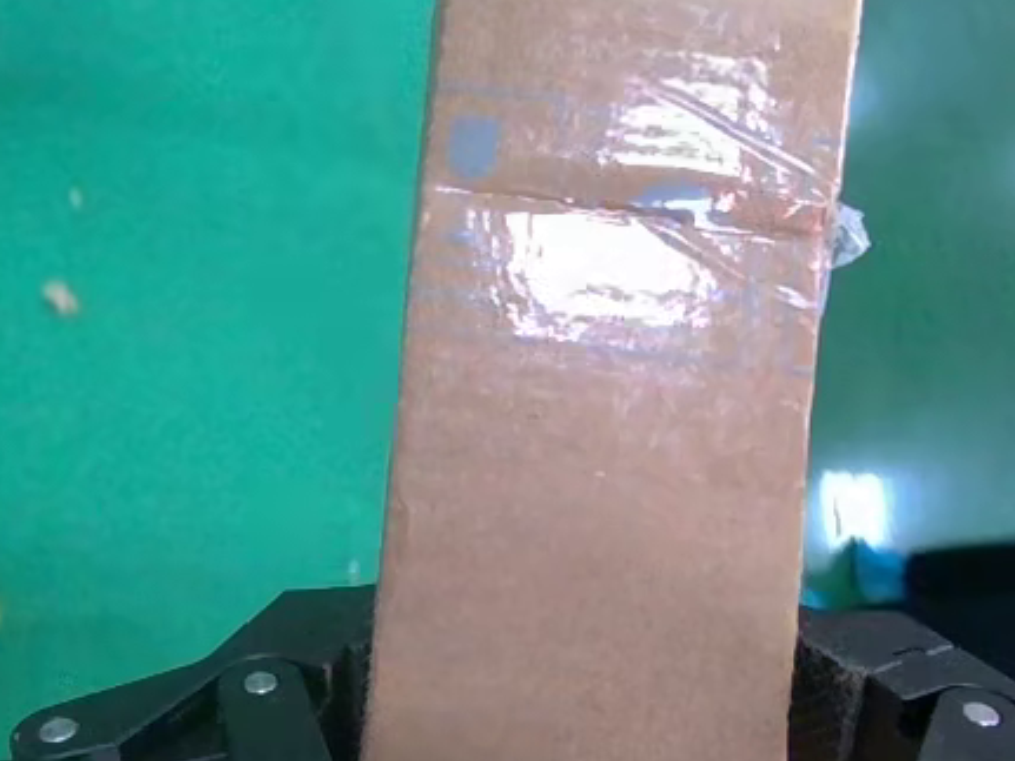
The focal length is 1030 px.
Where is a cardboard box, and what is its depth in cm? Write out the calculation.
Pixel: (641, 74)
Opposite edges: (394, 459), (804, 499)
Span in the image = √((804 − 394)² + (499 − 459)²) = 412 px
Actual span ≈ 5.0 cm
Depth = focal length × actual span ÷ span in the image = 1030 × 5.0 ÷ 412 = 12.5 cm
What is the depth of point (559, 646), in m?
0.124
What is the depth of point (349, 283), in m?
0.595
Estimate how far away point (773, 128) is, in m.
0.123
